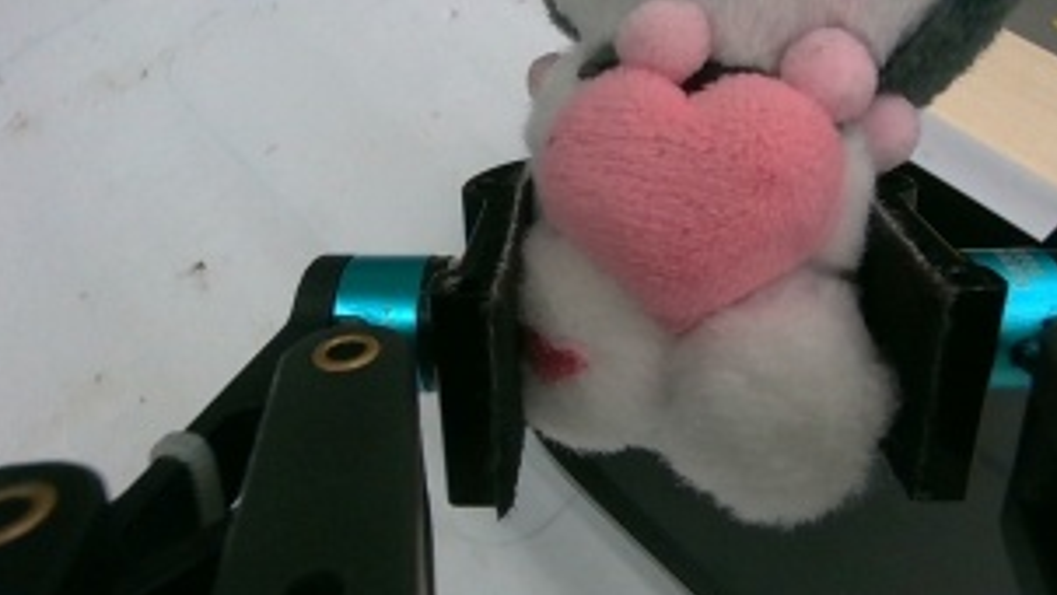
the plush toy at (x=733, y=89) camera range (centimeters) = 7.4
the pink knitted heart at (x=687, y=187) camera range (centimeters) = 7.2
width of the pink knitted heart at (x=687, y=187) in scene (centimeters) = 2.8
